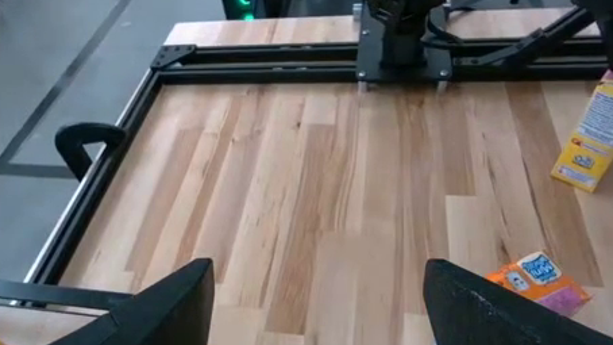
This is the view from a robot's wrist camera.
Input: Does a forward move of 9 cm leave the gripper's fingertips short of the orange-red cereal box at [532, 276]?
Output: yes
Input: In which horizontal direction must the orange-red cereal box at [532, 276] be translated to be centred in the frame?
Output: left
